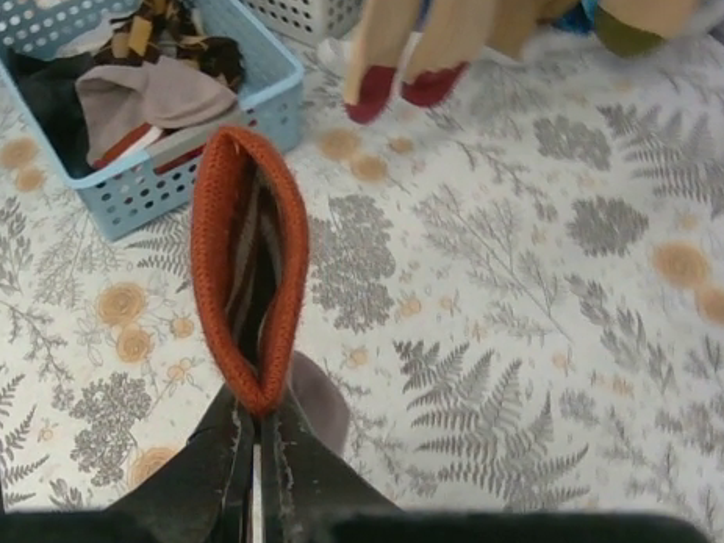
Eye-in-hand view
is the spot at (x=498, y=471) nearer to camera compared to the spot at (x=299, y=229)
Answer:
no
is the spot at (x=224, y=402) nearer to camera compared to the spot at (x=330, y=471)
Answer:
no
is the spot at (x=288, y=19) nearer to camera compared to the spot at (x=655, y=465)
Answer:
no
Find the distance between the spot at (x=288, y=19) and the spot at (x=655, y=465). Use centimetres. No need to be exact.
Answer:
50 cm
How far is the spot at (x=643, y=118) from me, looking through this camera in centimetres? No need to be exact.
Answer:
63 cm
